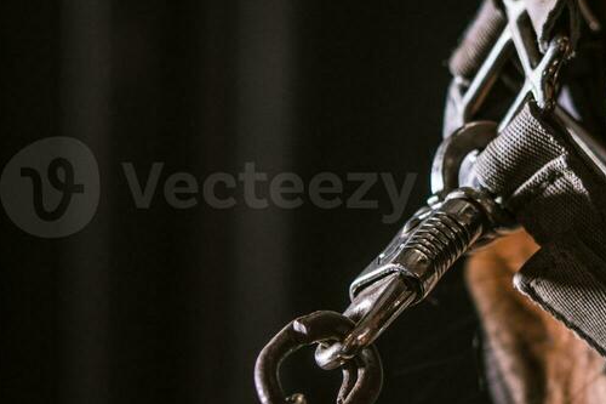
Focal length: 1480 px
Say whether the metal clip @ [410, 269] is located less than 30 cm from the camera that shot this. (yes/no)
No.

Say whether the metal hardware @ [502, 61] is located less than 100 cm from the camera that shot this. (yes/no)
Yes.

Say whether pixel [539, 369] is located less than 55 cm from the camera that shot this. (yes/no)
No.

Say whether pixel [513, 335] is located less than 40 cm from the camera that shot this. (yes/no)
No.

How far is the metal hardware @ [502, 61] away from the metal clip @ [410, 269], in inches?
5.5 in.

